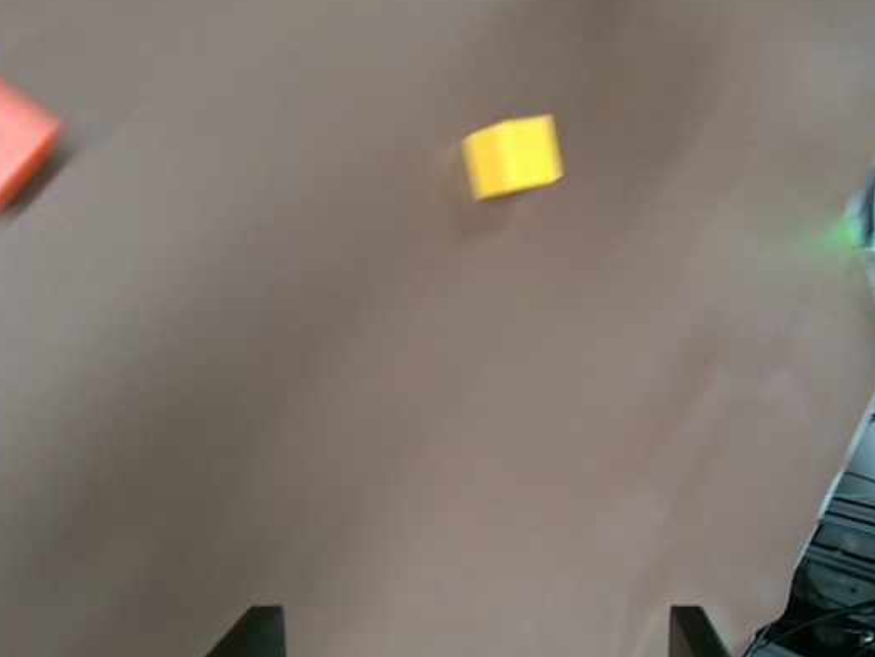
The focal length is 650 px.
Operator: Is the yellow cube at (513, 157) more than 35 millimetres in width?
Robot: Yes.
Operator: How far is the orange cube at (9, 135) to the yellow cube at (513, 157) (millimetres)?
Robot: Around 315 millimetres.
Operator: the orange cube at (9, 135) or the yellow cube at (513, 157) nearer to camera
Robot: The orange cube.
